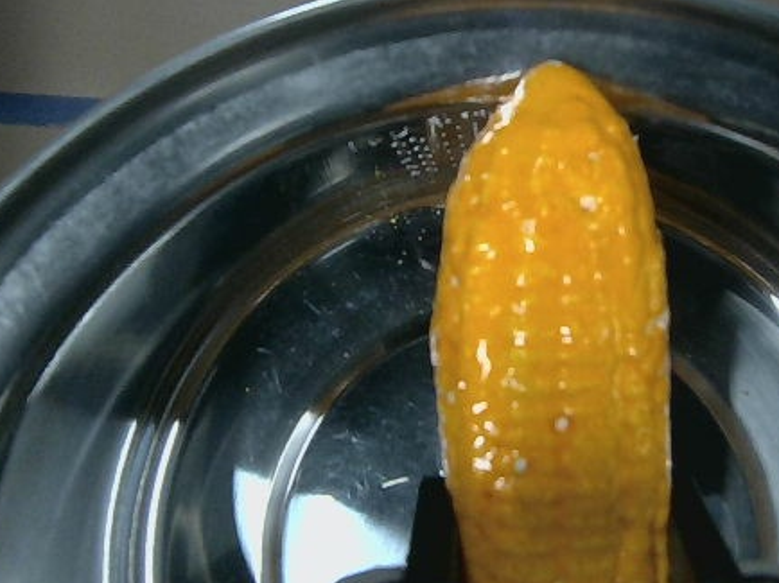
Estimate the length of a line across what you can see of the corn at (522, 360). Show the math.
Real span ≈ 4.2 cm
Endpoints: (433, 363), (670, 357)
Span in pixels = √((670 − 433)² + (363 − 357)²) = 237 px
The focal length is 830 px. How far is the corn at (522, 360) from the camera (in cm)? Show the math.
Depth = focal length × real span / span in pixels = 830 × 4.2 / 237 = 14.7 cm
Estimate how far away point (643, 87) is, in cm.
16.9
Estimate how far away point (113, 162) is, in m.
0.156
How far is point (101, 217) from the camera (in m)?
0.158
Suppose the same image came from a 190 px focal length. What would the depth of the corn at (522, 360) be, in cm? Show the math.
Depth = focal length × real span / span in pixels = 190 × 4.2 / 237 = 3.4 cm
